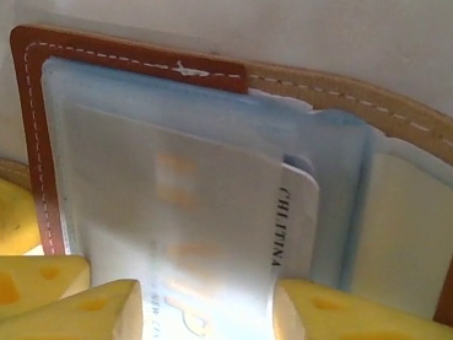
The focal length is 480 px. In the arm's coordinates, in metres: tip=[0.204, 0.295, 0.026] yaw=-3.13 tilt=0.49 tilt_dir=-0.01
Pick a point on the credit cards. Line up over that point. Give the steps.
Credit cards: pixel (301, 212)
Where the gripper would land: (222, 284)
Offset right in the picture ≈ 0.014 m
Offset up in the picture ≈ 0.021 m
Picture right, in the arm's axes = (cos(yaw), sin(yaw)) = (cos(-3.13), sin(-3.13)) = (-1.000, -0.012)
Picture up, in the arm's axes = (-sin(yaw), cos(yaw)) = (0.012, -1.000)
Move = offset right × picture right + offset up × picture up = 0.014 × (-1.000, -0.012) + 0.021 × (0.012, -1.000) = (-0.014, -0.021) m
New position = tip + move = (0.204, 0.295) + (-0.014, -0.021) = (0.190, 0.274) m
Length of the move = √((-0.014)² + (-0.021)²) = 0.025 m
Lined up before the move (within 0.02 m)? 0.025 ≥ 0.02, so no
